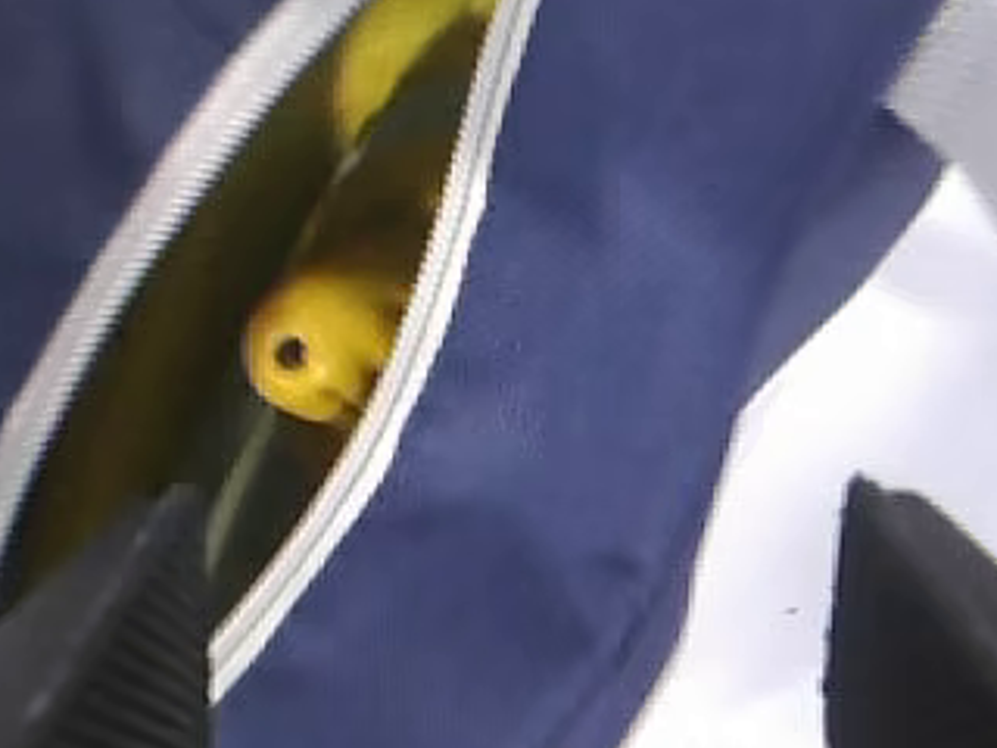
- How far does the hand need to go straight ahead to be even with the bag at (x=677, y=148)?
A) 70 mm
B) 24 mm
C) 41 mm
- A
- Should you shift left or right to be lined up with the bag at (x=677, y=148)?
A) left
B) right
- B
